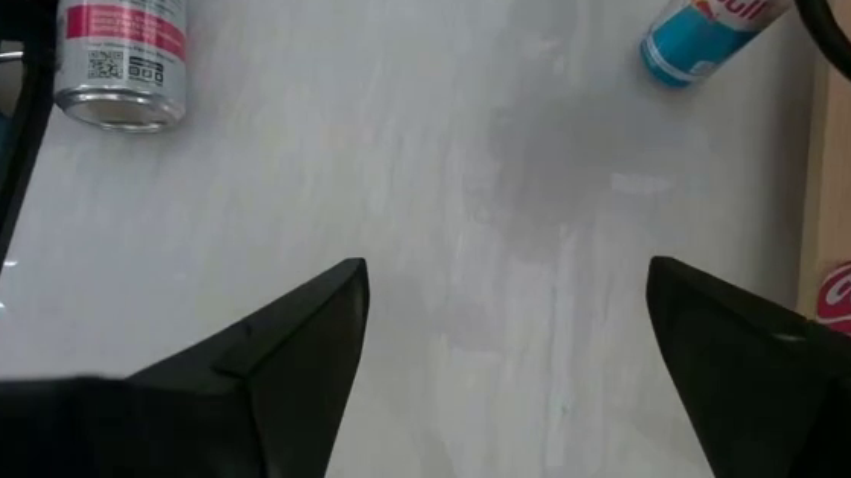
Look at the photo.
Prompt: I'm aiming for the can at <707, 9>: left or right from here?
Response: right

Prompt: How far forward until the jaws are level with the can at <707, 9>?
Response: 7.6 inches

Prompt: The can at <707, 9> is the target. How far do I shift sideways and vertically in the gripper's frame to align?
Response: right by 4.8 inches and up by 2.4 inches

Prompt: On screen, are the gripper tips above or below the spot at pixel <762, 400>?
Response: above

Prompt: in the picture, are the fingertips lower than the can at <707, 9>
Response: yes

